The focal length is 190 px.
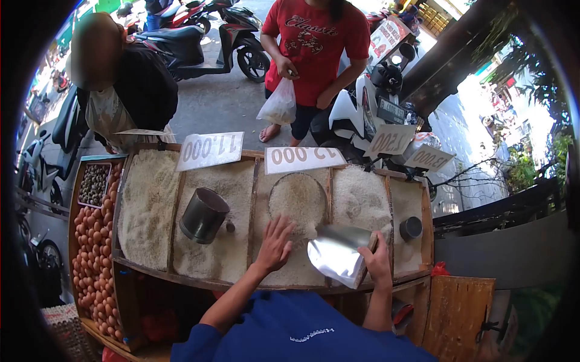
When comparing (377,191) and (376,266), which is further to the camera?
(377,191)

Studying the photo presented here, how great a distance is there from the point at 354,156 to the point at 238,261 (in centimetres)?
111.5

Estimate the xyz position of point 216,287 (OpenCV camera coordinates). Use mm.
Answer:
(-269, 336, 516)

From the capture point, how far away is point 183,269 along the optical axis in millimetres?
535

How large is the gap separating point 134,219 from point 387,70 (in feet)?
4.622

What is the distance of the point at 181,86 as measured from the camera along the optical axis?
1.594 meters

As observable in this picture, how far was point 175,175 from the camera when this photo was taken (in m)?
0.598

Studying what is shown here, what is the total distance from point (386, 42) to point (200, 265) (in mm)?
2367

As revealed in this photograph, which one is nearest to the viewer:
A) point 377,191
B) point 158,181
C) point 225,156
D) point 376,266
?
point 376,266

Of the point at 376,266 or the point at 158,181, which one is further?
the point at 158,181

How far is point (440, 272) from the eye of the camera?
62.0 centimetres

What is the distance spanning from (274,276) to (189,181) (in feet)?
1.622

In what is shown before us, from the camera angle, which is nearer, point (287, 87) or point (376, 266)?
point (376, 266)

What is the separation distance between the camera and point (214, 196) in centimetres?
60.2

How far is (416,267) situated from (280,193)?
799 millimetres

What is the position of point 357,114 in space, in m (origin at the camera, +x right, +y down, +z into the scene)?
(0.361, -0.440, 1.011)

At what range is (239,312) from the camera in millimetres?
338

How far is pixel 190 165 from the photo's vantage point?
0.472 meters

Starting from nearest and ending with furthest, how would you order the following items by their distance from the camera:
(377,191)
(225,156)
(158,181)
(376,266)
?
(376,266), (225,156), (158,181), (377,191)

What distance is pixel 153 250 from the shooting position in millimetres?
507

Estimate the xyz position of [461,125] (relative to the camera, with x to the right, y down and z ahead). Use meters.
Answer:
(3.758, -1.417, 2.791)

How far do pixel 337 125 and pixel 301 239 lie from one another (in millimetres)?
923

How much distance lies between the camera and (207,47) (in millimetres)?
1825
